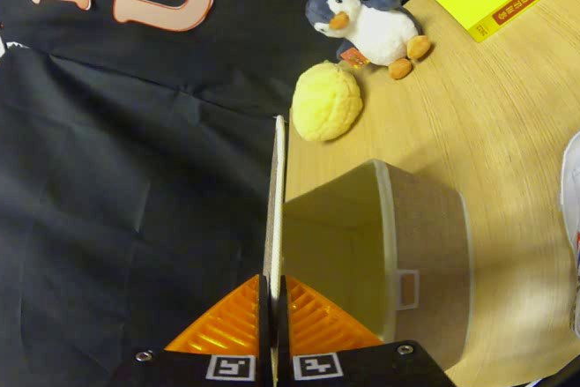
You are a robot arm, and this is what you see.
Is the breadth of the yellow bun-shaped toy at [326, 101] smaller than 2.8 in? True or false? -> False
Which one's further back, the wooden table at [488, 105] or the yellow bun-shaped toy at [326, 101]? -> The yellow bun-shaped toy
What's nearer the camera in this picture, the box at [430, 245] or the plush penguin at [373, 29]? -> The box
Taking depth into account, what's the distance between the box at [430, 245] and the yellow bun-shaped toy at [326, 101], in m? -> Roughly 0.364 m
